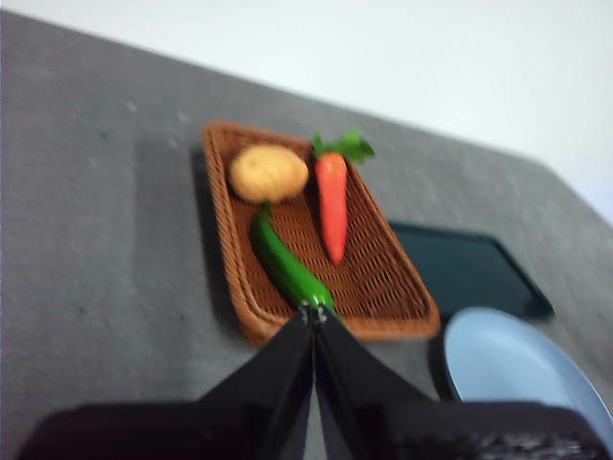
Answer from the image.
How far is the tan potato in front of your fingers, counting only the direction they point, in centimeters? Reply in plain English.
In the pointing direction, the distance still to close between the jaws and the tan potato is 33.5 cm.
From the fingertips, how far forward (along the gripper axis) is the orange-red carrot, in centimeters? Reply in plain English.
Projected onto the approach axis, the distance from the fingertips to the orange-red carrot comes to 35.1 cm.
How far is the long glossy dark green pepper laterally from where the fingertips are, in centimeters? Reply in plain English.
The left/right gap between the gripper fingers and the long glossy dark green pepper measures 2.7 cm left.
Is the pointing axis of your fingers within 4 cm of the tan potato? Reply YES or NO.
NO
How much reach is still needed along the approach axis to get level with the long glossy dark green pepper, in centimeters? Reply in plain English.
The fingertips would draw level with the long glossy dark green pepper after a forward move of 24.5 cm.
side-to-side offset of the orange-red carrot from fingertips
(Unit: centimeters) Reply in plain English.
Measured sideways from the fingers, the position of the orange-red carrot is 1.9 cm right.
